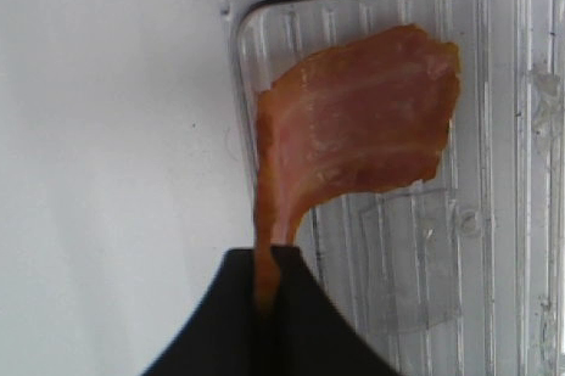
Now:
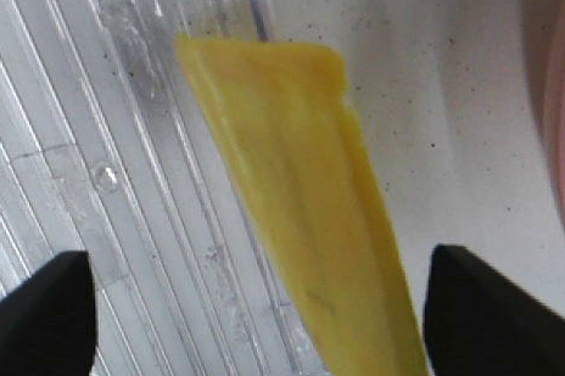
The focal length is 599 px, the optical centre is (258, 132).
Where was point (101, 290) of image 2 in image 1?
[427, 329]
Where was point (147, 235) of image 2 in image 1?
[490, 281]
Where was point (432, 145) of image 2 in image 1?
out of view
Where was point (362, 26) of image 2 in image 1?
out of view
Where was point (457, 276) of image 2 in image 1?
on the gripper
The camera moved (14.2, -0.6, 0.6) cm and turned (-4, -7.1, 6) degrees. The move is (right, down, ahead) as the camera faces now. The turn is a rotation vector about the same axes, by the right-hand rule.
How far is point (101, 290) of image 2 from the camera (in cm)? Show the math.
Same point in image 1: (427, 329)
Lens distortion: small
Without the rotation = (427, 329) rotated by (4, 7.1, -6) degrees = (525, 269)
Disparity in x = 525 − 101 = 424 px
Pixels from centre = 525 − 258 = 267 px
Depth = (focal length × move right − pixels from centre × move ahead) / disparity = (599 × 14.2 − 267 × 0.6) / 424 = (8505.8 − 160.2) / 424 = 8345.6 / 424 = 19.7 cm
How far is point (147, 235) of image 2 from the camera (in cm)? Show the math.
Same point in image 1: (490, 281)
Lens distortion: small
Without the rotation = (490, 281) rotated by (4, 7.1, -6) degrees = (589, 215)
Disparity in x = 589 − 147 = 442 px
Pixels from centre = 589 − 258 = 331 px
Depth = (focal length × move right − pixels from centre × move ahead) / disparity = (599 × 14.2 − 331 × 0.6) / 442 = (8505.8 − 198.6) / 442 = 8307.2 / 442 = 18.8 cm
